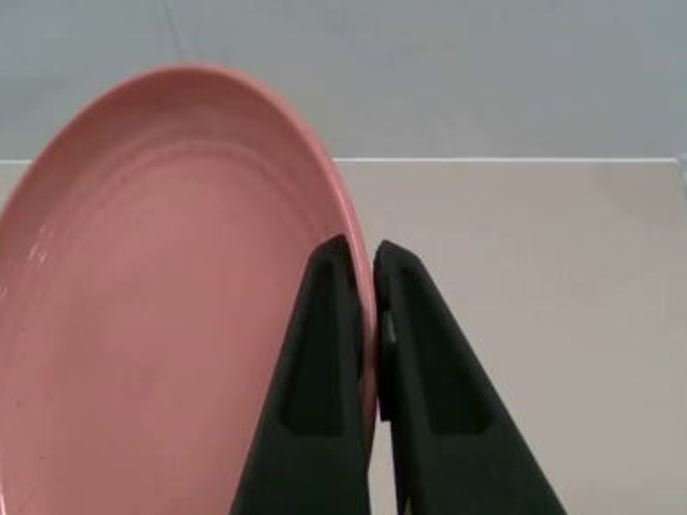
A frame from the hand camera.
At what distance from the camera does the point at (x=686, y=445) appear? Tell me briefly.

The camera is separated from the point at (x=686, y=445) by 38.5 centimeters.

At what distance from the camera does the point at (x=675, y=189) appear? Tell me briefly.

The camera is separated from the point at (x=675, y=189) by 63.1 centimeters.

At what distance from the camera does the point at (x=293, y=153) appear? Tell me briefly.

The camera is separated from the point at (x=293, y=153) by 14.8 centimeters.

At what distance from the camera does the point at (x=587, y=219) appear? Tell me briefly.

The camera is separated from the point at (x=587, y=219) by 60.9 centimeters.

At what distance from the camera does the point at (x=646, y=252) appear? Tell me briefly.

The camera is separated from the point at (x=646, y=252) by 55.5 centimeters.

At what distance from the camera does the point at (x=569, y=96) appear? Tell me briefly.

The camera is separated from the point at (x=569, y=96) by 66.8 centimeters.

Is the point at (x=600, y=140) at less than 100 centimeters from the camera? Yes or no?

yes

